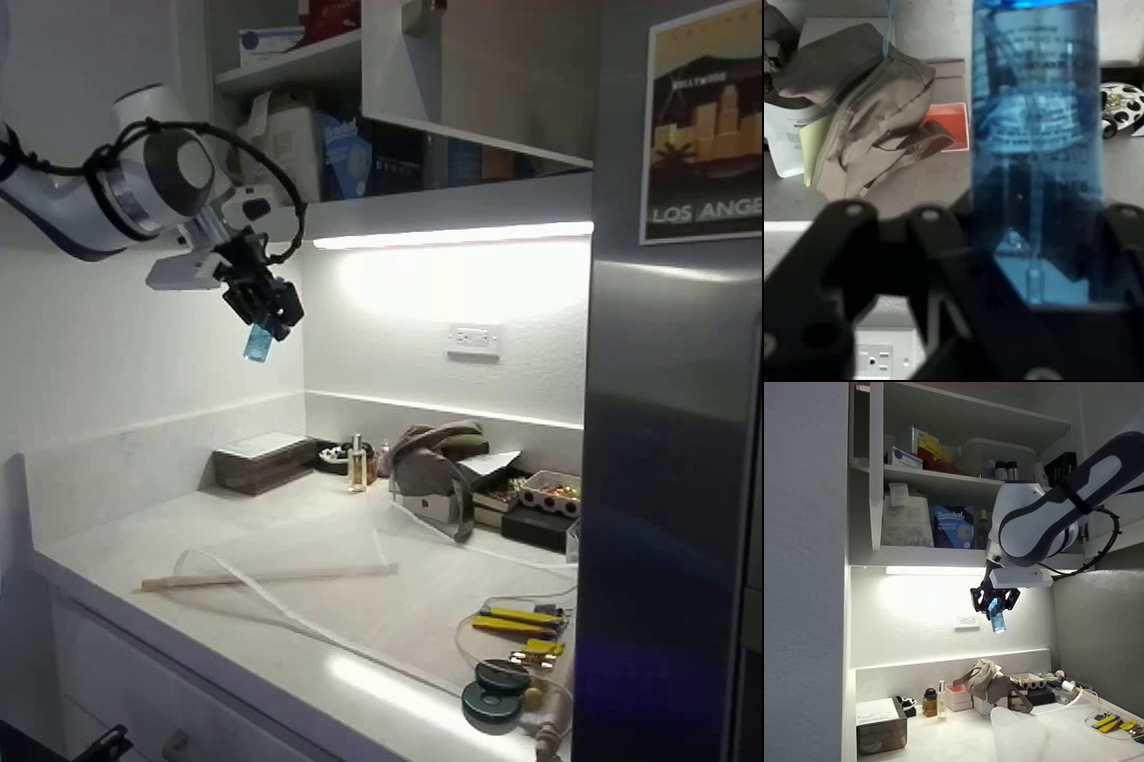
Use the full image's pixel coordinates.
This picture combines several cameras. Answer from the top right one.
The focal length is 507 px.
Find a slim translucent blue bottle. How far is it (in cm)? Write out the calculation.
Location: (1036, 72)
Endpoints: (971, 145), (1101, 132)
Size in pixels = sqrt((1101 - 971)**2 + (145 - 132)**2) = 131 px
Physical size ~ 3.4 cm
Distance from the camera = focal length * physical size / size in pixels = 507 * 3.4 / 131 = 13.2 cm
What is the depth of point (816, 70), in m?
0.451
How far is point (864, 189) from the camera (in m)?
0.559
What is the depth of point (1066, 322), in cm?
9.0
